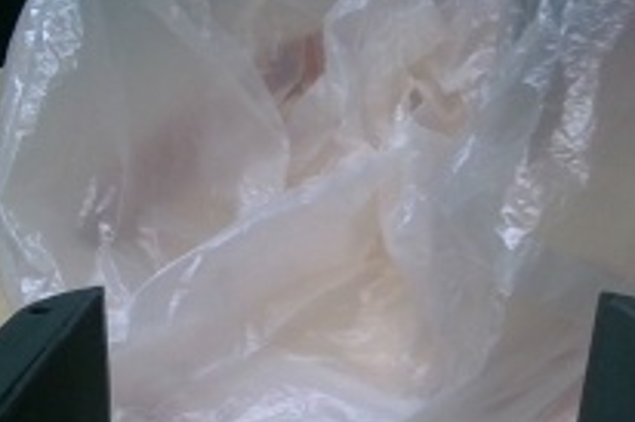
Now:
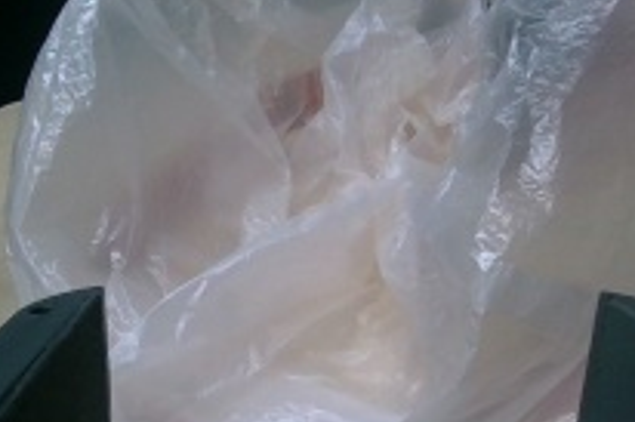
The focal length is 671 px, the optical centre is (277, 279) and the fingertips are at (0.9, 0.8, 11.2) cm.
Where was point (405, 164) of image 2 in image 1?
[411, 134]
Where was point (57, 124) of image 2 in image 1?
[40, 86]
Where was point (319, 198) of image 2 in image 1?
[318, 169]
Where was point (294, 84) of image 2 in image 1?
[292, 49]
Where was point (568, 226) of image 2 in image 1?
[604, 200]
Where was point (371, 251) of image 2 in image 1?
[375, 224]
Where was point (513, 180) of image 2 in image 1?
[544, 148]
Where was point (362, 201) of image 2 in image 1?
[365, 172]
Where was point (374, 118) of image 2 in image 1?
[378, 85]
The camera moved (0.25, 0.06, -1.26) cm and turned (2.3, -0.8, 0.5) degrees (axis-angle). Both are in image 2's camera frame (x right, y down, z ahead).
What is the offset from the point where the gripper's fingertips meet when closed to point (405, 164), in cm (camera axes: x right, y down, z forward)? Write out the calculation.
Same point in image 1: (411, 134)
Lens distortion: small
Without the rotation = (411, 134) rotated by (-2.3, 0.8, -0.5) degrees = (419, 160)
Shift in x = 419 − 405 = 14 px
Pixels from centre = 419 − 277 = 142 px
Depth = (focal length × move right − pixels from centre × move ahead) ÷ shift = (671 × 0.25 − 142 × (-1.26)) ÷ 14 = (167.75 − (-178.92)) ÷ 14 = 346.67 ÷ 14 = 24.8 cm
Right of the camera = (x − centre x) × depth ÷ focal length = (405 − 277) × 24.8 ÷ 671 = 4.7 cm
Down from the camera = (y − centre y) × depth ÷ focal length = (164 − 279) × 24.8 ÷ 671 = -4.3 cm
Offset = (right, down, depth) − fingertips = (4.7, -4.3, 24.8) − (0.9, 0.8, 11.2) = (3.8, -5.1, 13.6) cm
Between the fingers? no
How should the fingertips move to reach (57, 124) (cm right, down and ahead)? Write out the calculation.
Same point in image 1: (40, 86)
Lens distortion: small
Without the rotation = (40, 86) rotated by (-2.3, 0.8, -0.5) degrees = (51, 118)
Shift in x = 51 − 57 = -6 px, too small to triangulate
Depth ≈ 22.3 cm
Right of the camera = (x − centre x) × depth ÷ focal length = (57 − 277) × 22.3 ÷ 671 = -7.3 cm
Down from the camera = (y − centre y) × depth ÷ focal length = (124 − 279) × 22.3 ÷ 671 = -5.2 cm
Offset = (right, down, depth) − fingertips = (-7.3, -5.2, 22.3) − (0.9, 0.8, 11.2) = (-8.2, -6.0, 11.1) cm
Between the fingers? no
